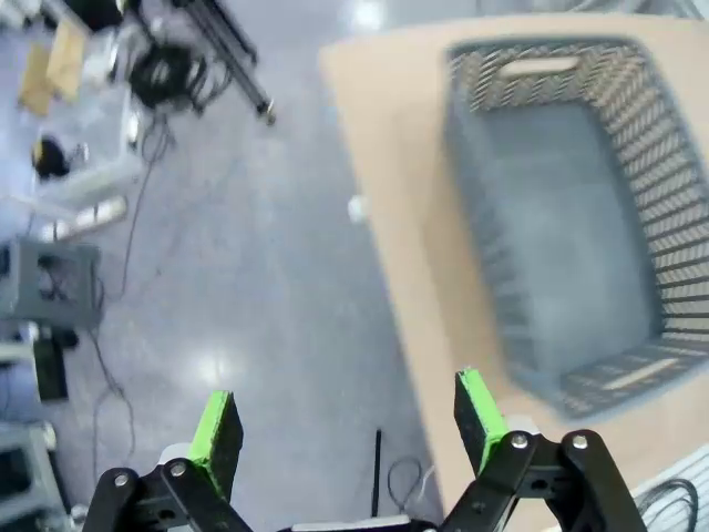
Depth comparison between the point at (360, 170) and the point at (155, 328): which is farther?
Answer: the point at (155, 328)
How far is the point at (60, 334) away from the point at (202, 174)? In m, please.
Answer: approximately 0.88 m
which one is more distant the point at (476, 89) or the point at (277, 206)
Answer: the point at (277, 206)
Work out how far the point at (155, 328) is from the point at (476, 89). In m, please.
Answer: approximately 1.32 m
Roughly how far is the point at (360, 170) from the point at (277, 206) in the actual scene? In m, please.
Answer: approximately 0.96 m
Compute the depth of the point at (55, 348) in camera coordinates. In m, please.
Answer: approximately 1.29 m
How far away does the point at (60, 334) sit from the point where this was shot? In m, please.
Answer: approximately 1.30 m
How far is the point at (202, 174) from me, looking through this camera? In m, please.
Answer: approximately 1.36 m
